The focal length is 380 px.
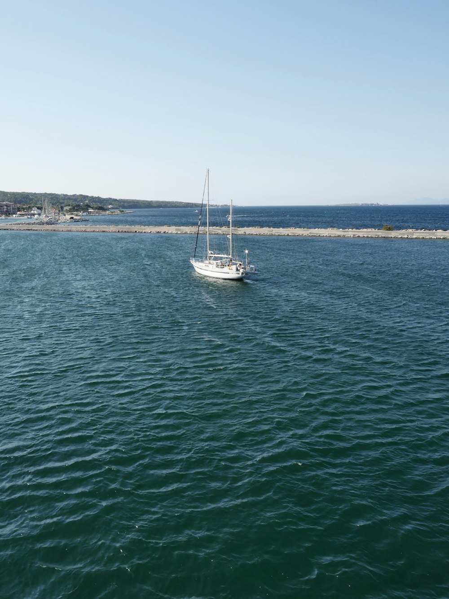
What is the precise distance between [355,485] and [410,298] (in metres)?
50.0

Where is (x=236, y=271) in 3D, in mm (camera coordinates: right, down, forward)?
(2448, -5819, 78312)

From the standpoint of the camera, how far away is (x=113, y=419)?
97.0ft

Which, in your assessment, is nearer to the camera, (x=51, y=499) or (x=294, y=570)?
(x=294, y=570)

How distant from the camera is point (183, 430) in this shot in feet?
92.6

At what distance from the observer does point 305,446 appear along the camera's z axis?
26.5 m

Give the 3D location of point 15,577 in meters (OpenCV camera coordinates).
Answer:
(-9.56, 12.74, 17.45)

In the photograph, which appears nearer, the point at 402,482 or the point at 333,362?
the point at 402,482

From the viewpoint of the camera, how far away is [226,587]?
17016 mm

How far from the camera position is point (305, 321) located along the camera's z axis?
53688mm

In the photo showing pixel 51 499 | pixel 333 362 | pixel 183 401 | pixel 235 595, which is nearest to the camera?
pixel 235 595

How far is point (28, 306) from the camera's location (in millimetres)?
59438

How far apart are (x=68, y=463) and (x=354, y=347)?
105 ft

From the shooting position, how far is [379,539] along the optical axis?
19562 mm

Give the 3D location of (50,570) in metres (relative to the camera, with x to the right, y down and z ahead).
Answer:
(-8.16, 12.65, 17.81)

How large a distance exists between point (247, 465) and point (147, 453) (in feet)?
22.1

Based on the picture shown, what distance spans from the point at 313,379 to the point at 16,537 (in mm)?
25951

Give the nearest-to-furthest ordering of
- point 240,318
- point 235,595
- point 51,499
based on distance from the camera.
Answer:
point 235,595, point 51,499, point 240,318

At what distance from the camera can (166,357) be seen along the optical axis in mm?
41125

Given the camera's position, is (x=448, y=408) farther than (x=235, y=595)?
Yes

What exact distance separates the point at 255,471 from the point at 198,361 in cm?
1751

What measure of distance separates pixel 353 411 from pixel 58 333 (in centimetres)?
3599

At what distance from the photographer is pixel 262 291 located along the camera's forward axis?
235 feet
